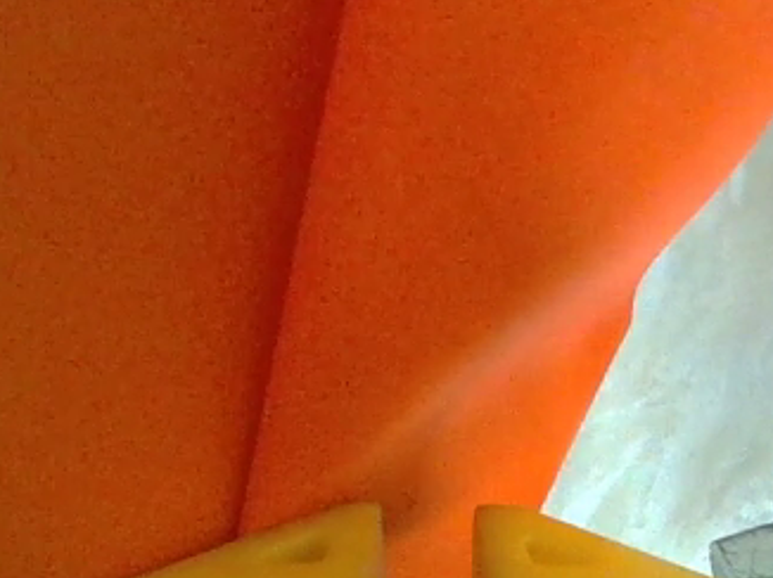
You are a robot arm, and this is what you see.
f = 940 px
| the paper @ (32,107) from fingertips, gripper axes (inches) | left 1 / up 2 / back 1 |
